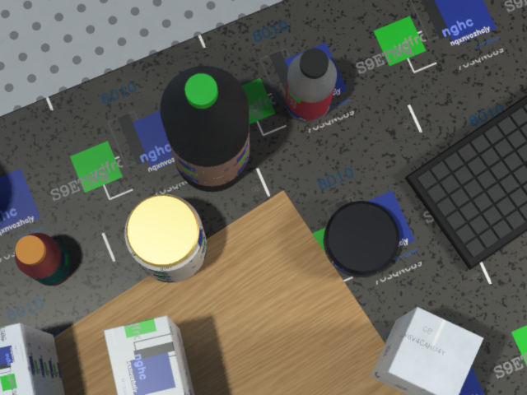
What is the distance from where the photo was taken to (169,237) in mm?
1319

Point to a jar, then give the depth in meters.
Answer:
(166, 238), 1.319 meters

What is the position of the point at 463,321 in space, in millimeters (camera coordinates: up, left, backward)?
(-142, -229, -1456)

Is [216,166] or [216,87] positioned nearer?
[216,87]

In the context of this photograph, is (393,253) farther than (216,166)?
Yes

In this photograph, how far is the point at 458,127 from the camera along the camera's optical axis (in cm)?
149.3

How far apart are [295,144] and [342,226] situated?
12.0 cm

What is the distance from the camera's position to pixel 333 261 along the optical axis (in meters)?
1.44

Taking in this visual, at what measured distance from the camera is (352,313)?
57.28 inches

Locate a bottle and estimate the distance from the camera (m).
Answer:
(43, 259), 1.330 m

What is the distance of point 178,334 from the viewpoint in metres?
1.38

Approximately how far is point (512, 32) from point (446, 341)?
1.444 feet

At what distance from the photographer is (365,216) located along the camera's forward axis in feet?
4.72

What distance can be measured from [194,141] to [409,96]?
1.183ft

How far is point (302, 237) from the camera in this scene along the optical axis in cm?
146.9

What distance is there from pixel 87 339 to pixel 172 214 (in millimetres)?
218

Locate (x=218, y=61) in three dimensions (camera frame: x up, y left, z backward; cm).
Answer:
(16.1, 5.3, -150.4)

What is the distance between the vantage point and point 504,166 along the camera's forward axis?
146.8 cm
